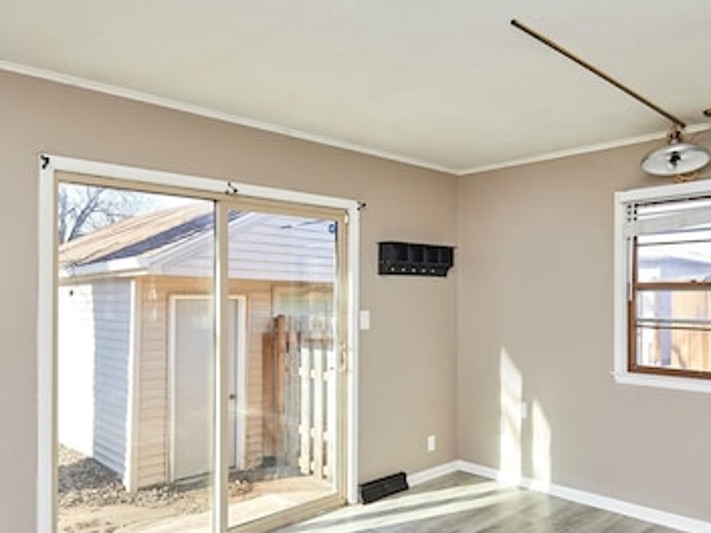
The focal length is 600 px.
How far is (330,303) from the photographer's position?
4.25 meters

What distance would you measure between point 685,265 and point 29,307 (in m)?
3.70

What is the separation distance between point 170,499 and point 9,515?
0.85 metres

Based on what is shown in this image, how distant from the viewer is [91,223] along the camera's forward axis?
3.18 meters

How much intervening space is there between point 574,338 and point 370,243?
1.63 meters

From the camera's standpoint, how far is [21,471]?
287cm

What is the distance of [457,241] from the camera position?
501 centimetres

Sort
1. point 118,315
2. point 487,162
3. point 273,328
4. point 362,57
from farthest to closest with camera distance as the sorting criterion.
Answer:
point 487,162
point 273,328
point 118,315
point 362,57

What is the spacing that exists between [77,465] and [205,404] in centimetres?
72

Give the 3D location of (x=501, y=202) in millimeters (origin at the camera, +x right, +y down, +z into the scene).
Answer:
(1173, -500, 4707)

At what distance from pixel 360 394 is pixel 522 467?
141 cm

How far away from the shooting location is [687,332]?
365 cm

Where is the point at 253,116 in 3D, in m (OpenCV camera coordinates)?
(-0.59, -0.88, 3.63)

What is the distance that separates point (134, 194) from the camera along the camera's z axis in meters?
3.33

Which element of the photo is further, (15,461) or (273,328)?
(273,328)

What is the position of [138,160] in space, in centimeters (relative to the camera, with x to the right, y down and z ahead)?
(-113, -55, 327)

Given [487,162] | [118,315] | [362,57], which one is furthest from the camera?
[487,162]

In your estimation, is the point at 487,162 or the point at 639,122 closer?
the point at 639,122

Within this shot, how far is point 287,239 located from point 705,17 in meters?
2.63

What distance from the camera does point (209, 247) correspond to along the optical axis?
11.9ft

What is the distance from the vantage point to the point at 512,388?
15.0 ft

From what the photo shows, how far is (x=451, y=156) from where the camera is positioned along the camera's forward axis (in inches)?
178

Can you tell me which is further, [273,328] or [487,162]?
[487,162]
